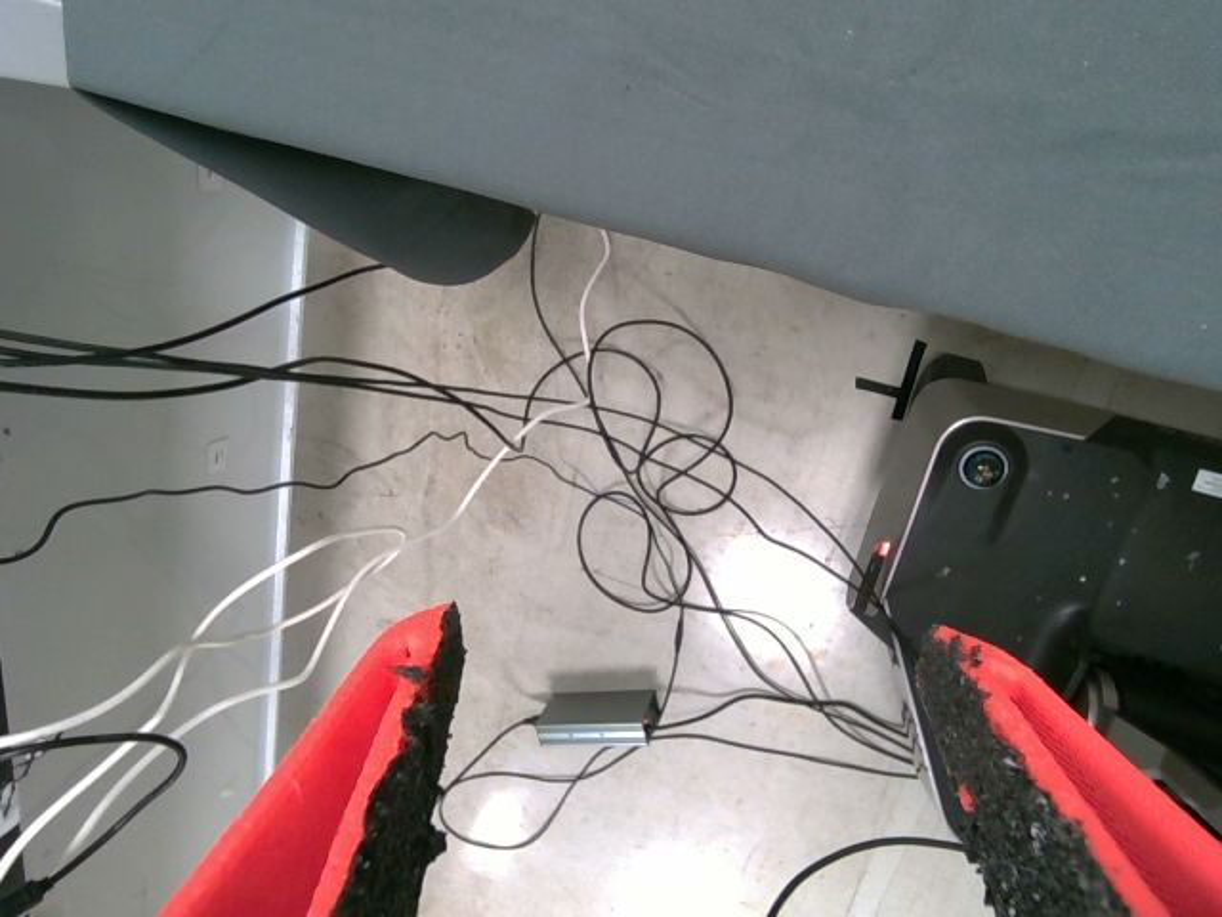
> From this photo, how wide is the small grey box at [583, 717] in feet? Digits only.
0.3
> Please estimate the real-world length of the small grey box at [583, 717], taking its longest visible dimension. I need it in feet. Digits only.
0.8
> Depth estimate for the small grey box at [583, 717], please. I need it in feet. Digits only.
4.5
